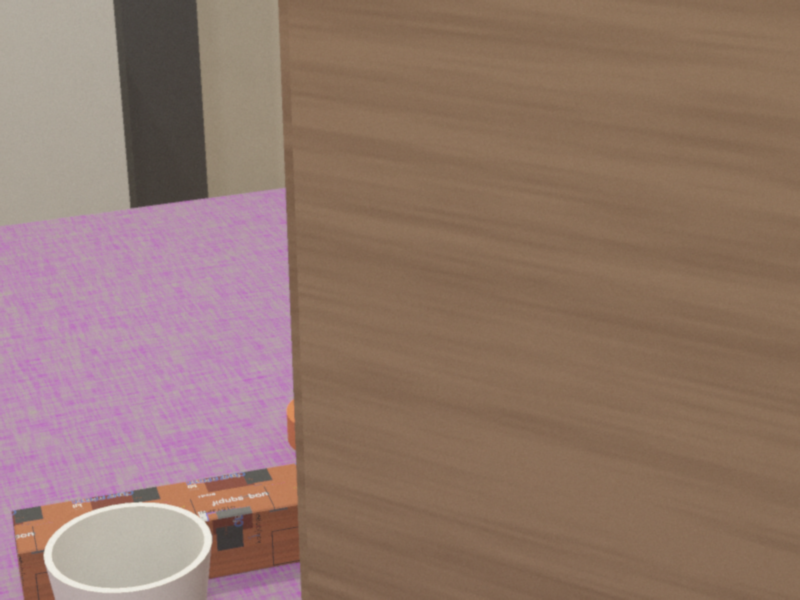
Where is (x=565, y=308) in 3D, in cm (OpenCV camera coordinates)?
(5.8, 0.3, 50.1)

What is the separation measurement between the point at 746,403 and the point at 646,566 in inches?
3.14

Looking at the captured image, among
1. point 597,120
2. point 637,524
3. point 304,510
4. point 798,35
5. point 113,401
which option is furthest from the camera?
point 113,401

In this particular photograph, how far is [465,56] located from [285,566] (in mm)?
358

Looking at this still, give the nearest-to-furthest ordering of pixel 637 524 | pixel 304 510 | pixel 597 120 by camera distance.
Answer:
pixel 597 120 < pixel 637 524 < pixel 304 510

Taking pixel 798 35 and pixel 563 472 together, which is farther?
pixel 563 472

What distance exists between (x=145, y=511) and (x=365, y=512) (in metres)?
0.12

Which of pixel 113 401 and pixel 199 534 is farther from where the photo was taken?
pixel 113 401

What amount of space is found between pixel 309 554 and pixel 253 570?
0.505 ft

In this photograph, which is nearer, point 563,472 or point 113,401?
point 563,472

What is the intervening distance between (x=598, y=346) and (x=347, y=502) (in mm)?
140

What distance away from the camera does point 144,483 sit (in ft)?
2.74

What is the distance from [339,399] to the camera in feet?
1.86

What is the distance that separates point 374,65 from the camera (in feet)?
1.66

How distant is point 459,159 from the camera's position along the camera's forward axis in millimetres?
502

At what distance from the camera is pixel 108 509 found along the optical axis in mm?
649

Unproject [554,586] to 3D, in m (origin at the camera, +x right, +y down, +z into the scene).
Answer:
(0.059, 0.109, 0.546)

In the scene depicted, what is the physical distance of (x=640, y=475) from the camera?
51.0 centimetres

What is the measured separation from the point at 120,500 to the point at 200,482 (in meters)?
0.04

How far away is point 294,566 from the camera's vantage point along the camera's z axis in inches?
29.72

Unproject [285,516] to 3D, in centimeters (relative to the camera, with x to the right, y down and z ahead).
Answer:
(-5.9, 11.2, 74.4)

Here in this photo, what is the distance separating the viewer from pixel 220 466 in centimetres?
85.4

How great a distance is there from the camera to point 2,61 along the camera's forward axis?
2129 mm
